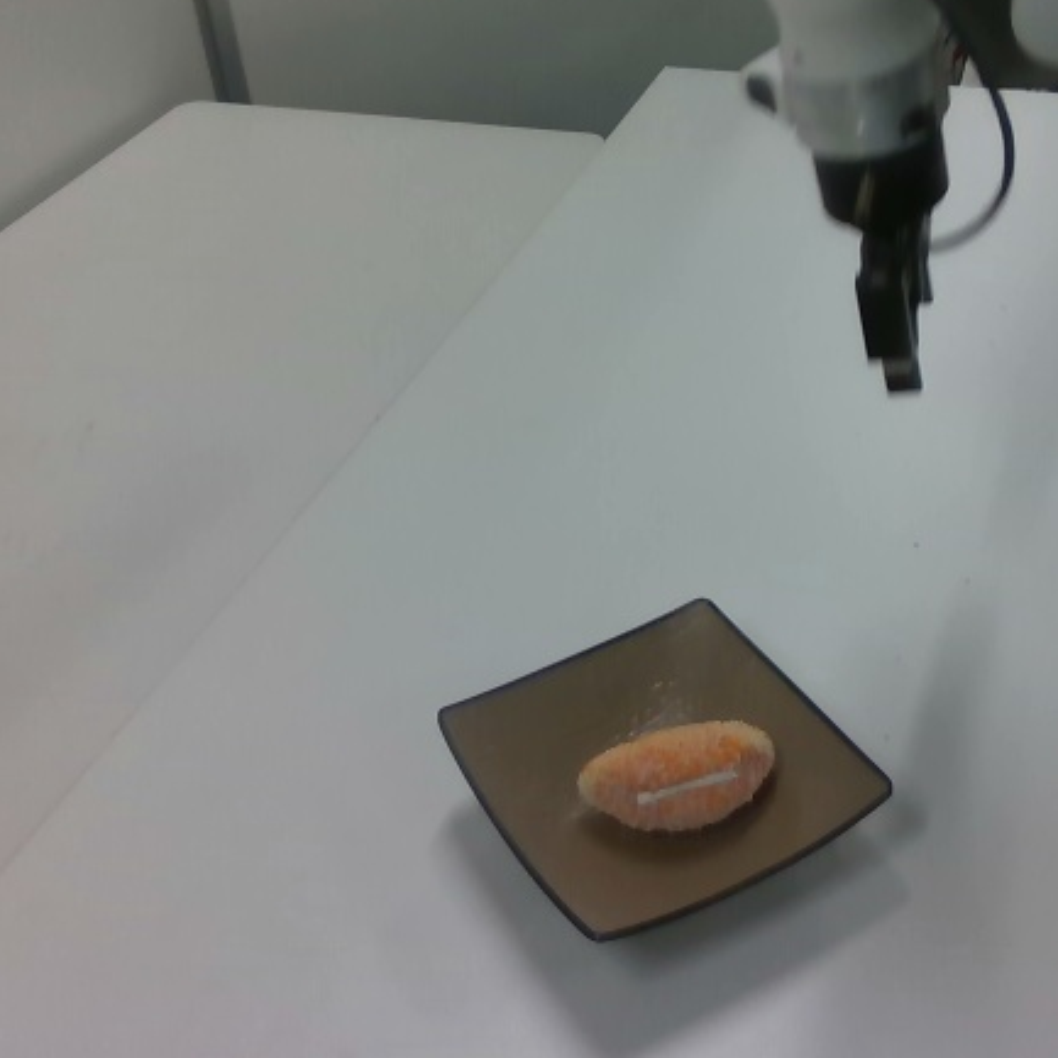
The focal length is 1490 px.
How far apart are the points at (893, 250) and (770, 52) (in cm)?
13.9
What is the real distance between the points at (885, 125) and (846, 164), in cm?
4.1
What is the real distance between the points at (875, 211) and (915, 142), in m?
0.043
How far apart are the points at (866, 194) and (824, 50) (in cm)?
9.5
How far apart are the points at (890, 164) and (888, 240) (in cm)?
5.0
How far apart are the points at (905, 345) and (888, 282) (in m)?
0.043
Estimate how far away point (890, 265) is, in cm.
87.4
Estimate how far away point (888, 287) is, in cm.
85.6
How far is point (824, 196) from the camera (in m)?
0.879
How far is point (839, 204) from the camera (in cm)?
86.9
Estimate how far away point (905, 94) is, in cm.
80.5
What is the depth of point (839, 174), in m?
0.852
